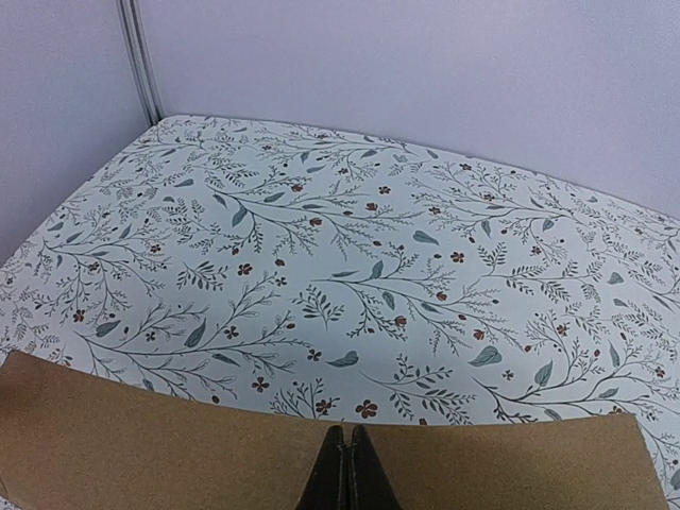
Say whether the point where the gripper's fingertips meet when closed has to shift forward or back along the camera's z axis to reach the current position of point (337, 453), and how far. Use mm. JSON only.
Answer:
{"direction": "back", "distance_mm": 17}

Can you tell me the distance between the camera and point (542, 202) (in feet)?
1.523

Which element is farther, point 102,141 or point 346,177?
point 102,141

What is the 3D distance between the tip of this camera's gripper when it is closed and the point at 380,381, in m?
0.214

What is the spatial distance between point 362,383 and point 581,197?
446 millimetres

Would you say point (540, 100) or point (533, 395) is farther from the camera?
point (540, 100)

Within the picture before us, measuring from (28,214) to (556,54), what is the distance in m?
0.860

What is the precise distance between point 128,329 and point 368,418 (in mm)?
256

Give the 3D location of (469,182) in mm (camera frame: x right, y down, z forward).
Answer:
(184, -101, 493)

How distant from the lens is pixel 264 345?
1.053 ft

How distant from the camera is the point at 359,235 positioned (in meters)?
0.419

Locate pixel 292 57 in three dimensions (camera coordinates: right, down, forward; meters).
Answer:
(-0.079, -0.317, 0.530)

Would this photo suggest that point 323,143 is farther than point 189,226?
Yes

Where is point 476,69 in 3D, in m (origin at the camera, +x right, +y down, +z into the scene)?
(0.193, -0.261, 0.447)

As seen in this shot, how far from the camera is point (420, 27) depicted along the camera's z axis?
0.433m

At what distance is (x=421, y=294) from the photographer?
0.360m

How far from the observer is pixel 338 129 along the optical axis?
0.598 metres

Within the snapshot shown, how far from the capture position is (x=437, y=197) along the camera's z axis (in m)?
0.469

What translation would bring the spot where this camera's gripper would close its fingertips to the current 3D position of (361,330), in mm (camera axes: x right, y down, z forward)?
(18, 20, 239)

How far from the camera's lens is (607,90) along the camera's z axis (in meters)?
0.384

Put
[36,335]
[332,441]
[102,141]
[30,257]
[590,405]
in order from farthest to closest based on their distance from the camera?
1. [102,141]
2. [30,257]
3. [36,335]
4. [590,405]
5. [332,441]

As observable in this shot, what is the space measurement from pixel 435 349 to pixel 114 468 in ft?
0.924

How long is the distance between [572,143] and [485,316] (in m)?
0.336

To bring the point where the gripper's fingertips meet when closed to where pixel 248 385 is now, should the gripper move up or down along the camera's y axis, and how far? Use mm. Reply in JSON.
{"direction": "down", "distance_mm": 62}

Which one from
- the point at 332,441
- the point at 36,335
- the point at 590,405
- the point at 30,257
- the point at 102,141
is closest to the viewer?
the point at 332,441

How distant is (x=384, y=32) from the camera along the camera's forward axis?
456 millimetres

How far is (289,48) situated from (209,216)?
0.997 feet
